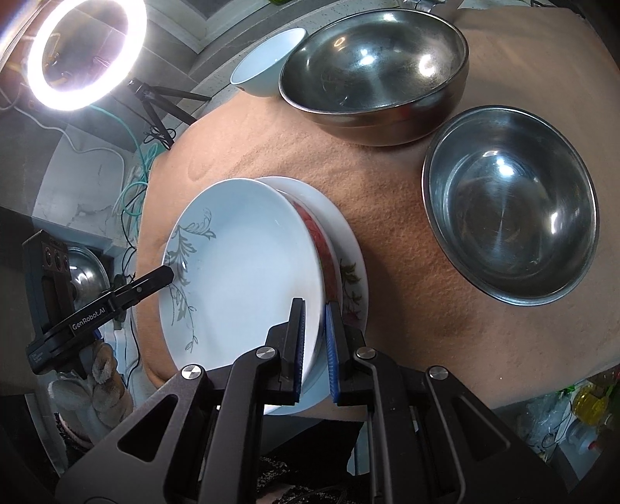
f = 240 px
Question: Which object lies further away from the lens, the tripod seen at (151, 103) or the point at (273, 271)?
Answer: the tripod seen at (151, 103)

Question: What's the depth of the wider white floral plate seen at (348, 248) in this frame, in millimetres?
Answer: roughly 149 mm

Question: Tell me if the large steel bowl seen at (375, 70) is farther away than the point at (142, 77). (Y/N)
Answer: N

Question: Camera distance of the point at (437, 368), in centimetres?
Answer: roughly 6.5 cm

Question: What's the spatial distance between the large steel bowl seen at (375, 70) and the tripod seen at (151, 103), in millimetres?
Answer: roughly 428 mm

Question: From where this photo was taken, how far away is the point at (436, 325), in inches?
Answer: roughly 5.4 in

